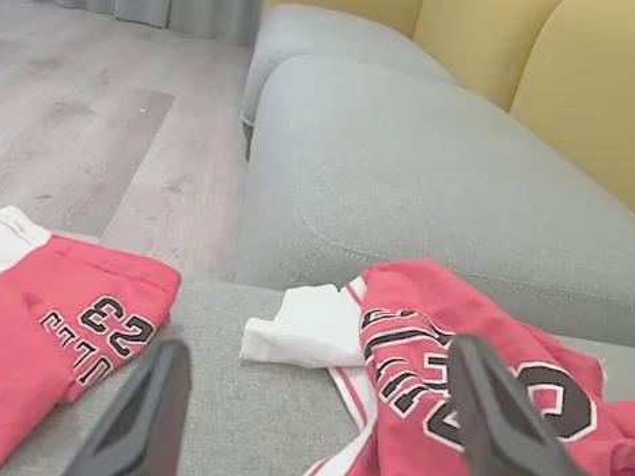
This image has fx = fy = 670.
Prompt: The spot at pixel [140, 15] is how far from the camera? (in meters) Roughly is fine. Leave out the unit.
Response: 3.67

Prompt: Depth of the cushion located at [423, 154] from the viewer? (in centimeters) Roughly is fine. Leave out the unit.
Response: 95

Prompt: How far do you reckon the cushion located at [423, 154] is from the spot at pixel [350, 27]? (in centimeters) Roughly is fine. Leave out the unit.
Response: 148

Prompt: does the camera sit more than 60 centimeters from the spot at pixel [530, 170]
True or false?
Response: True.

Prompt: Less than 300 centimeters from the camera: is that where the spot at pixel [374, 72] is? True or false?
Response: True.

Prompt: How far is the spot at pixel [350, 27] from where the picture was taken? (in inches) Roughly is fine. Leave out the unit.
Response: 91

